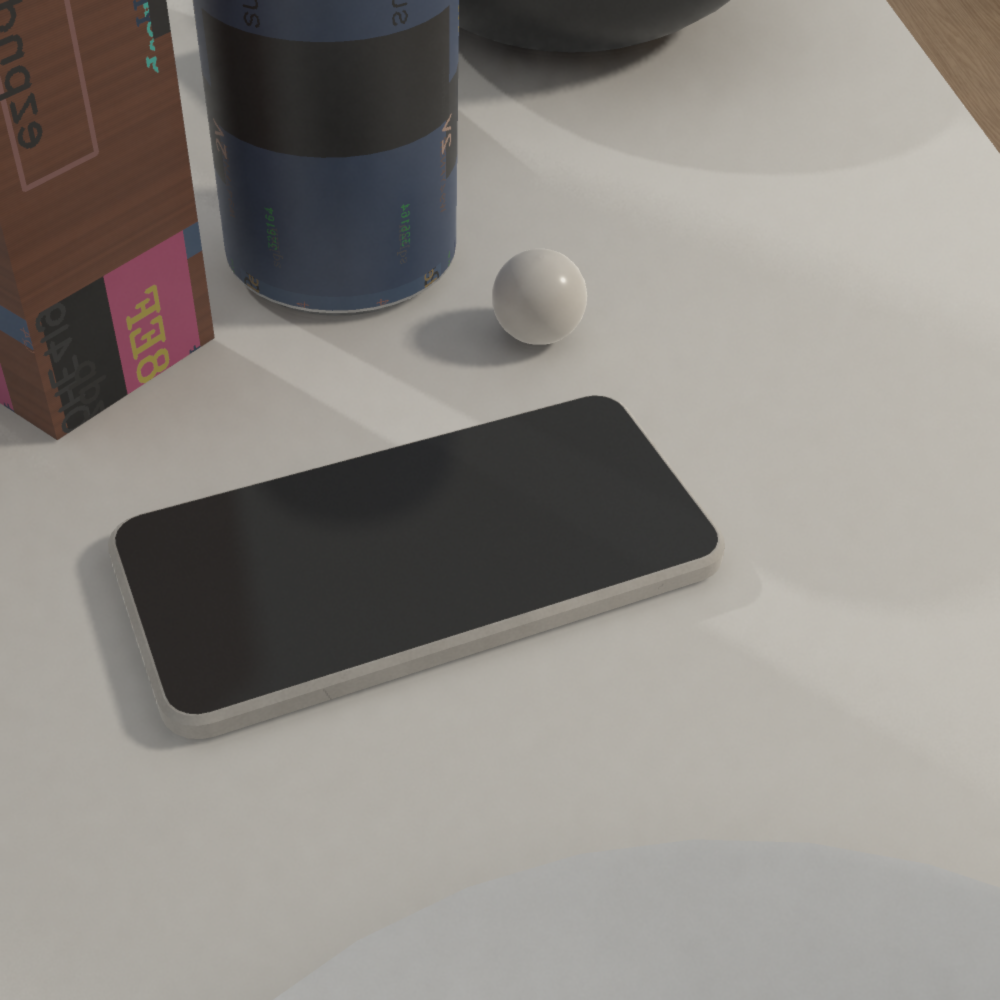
**From where this photo was taken, how far away is the phone at (402, 561)? [m] Round it. Tell me briefly.**
The camera is 0.34 m from the phone at (402, 561).

**So how far away from us is the point at (343, 372) in this picture? [m] Round it. Tell me briefly.**
I'd say 0.40 m.

**Work out how far the point at (541, 578) is from the ball at (539, 296). [m] Round it. Tell me briefly.**
Close to 0.10 m.

**i need the depth for the ball at (539, 296)
[m] Round it. Tell me briefly.**
Depth: 0.39 m.

**Compare the point at (192, 88) with the point at (389, 869): which one is closer to the camera? Tell me briefly.**
Closer: the point at (389, 869)

